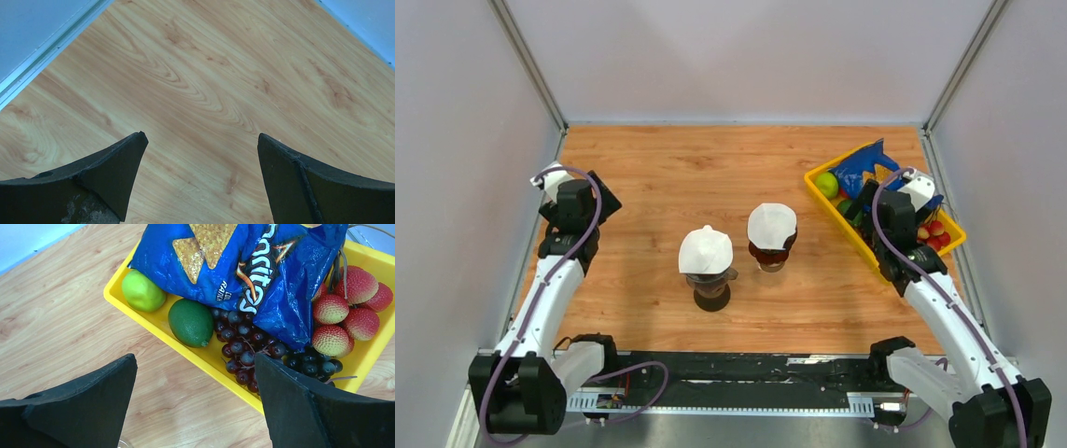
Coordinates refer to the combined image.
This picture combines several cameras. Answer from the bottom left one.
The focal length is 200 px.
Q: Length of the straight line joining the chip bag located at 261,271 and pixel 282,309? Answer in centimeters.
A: Approximately 5.5 centimeters.
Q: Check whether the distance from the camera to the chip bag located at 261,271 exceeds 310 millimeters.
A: Nope.
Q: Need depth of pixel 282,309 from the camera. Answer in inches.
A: Roughly 9.7 inches from the viewpoint.
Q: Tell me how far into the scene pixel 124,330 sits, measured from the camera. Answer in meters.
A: About 0.377 meters from the camera.
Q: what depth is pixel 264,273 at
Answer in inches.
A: Close to 9.1 inches.
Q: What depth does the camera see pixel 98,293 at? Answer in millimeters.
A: Looks like 412 millimeters.
